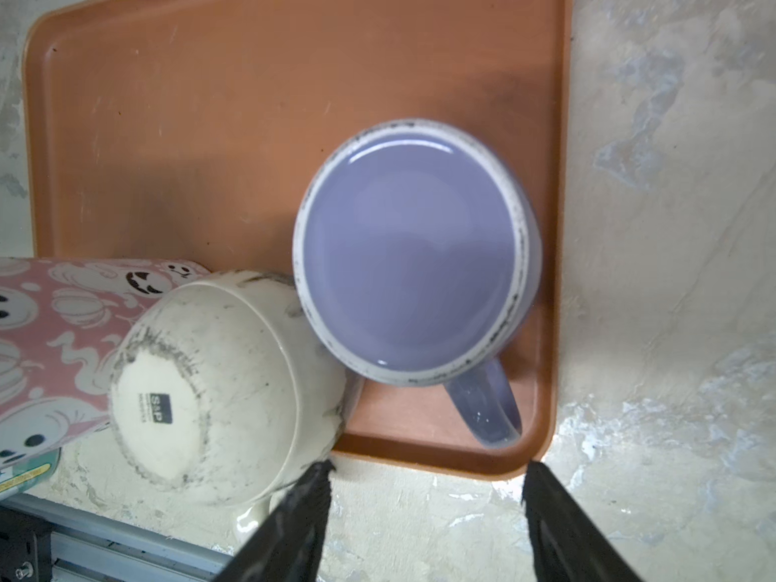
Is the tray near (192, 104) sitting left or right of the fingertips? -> Left
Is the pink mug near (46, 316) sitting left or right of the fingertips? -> Left
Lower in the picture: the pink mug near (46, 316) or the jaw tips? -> The jaw tips
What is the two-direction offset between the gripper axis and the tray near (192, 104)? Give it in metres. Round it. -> 0.15 metres to the left, then 0.09 metres up
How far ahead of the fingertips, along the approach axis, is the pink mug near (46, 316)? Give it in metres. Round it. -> Approximately 0.06 metres
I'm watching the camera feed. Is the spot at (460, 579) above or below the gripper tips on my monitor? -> Below
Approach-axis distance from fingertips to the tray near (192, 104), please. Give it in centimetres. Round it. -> Approximately 19 centimetres
